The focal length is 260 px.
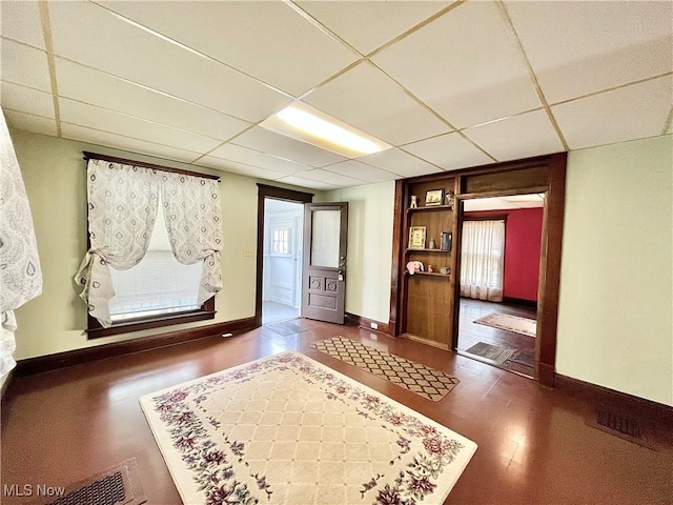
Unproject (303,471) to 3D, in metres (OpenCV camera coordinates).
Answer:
(-0.20, 1.32, 1.60)

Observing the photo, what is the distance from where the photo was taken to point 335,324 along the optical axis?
4766 millimetres

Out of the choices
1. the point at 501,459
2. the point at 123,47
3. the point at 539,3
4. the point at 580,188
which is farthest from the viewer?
the point at 580,188

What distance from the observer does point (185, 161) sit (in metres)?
3.51

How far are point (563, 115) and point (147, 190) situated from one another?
420 cm

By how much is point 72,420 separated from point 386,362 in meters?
2.88

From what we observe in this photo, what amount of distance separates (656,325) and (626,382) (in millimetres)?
571

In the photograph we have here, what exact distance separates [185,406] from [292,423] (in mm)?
935

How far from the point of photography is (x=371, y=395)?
2469 millimetres

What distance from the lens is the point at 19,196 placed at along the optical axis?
1704mm

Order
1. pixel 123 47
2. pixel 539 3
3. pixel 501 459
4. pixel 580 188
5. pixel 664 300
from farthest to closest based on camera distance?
pixel 580 188 > pixel 664 300 > pixel 501 459 > pixel 123 47 > pixel 539 3

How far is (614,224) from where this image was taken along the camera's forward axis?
8.04 ft

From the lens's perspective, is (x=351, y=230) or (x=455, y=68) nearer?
(x=455, y=68)

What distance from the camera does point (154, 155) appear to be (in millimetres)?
3285

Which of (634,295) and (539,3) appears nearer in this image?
(539,3)

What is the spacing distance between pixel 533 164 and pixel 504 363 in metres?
2.40

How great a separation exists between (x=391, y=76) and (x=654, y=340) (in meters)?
3.06

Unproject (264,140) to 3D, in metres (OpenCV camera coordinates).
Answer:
(-0.72, -1.12, 2.65)

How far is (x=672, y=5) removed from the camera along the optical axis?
1058mm

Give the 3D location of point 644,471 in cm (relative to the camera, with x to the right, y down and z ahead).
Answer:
(199, 142, 171)

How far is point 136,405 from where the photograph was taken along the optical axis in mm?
2221

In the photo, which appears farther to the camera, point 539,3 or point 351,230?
point 351,230

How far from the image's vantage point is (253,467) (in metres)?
1.62
